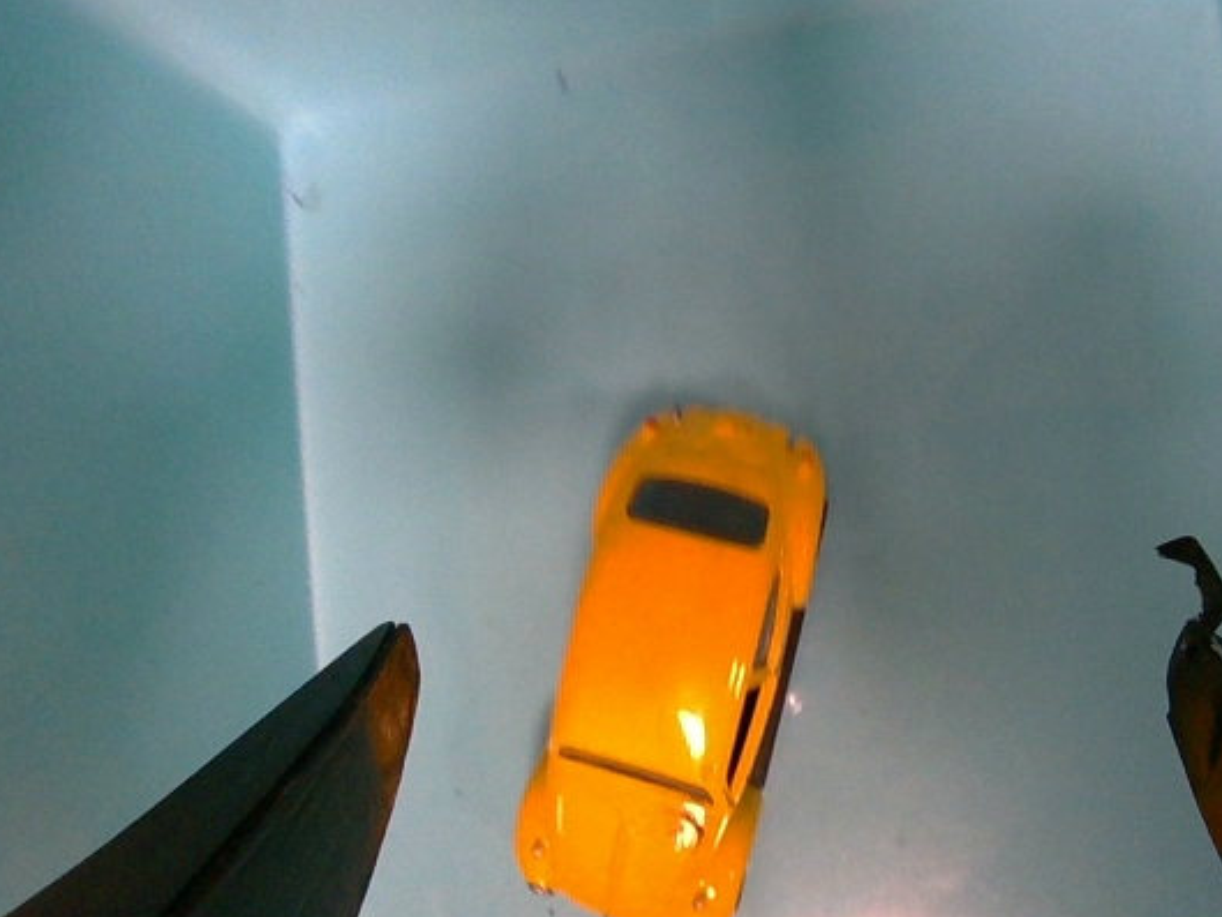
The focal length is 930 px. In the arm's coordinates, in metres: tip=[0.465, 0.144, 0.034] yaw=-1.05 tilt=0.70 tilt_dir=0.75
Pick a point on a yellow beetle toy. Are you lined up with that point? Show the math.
Yellow beetle toy: pixel (673, 677)
Where the gripper would land if it went straight down: (798, 613)
Gap right in the picture ≈ -0.021 m
Gap up in the picture ≈ -0.011 m
Picture right, in the arm's axes = (cos(yaw), sin(yaw)) = (cos(-1.05), sin(-1.05)) = (0.498, -0.867)
Picture up, in the arm's axes = (-sin(yaw), cos(yaw)) = (0.867, 0.498)
Move = gap right × picture right + gap up × picture up = -0.021 × (0.498, -0.867) + (-0.011) × (0.867, 0.498) = (-0.020, 0.013) m
Target = tip + move = (0.465, 0.144) + (-0.020, 0.013) = (0.445, 0.157) m
Length of the move = √((-0.020)² + 0.013²) = 0.024 m
Lined up (within 0.02 m)? 0.024 ≥ 0.02, so no
